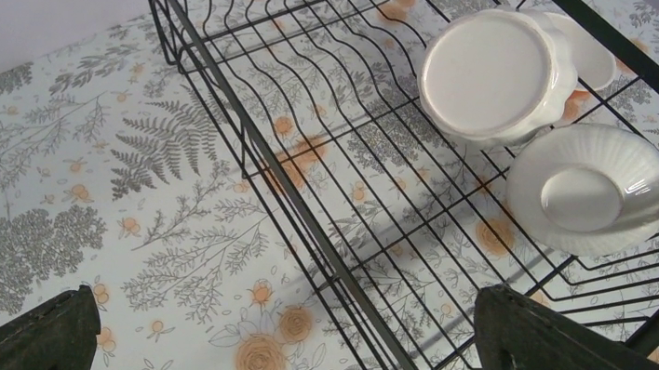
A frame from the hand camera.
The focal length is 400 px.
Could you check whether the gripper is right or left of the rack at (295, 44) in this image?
left
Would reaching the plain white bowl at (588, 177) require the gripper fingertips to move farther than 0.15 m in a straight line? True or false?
True.
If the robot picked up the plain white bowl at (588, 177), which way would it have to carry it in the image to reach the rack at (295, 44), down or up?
up
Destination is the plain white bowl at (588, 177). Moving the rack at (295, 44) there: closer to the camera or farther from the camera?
closer
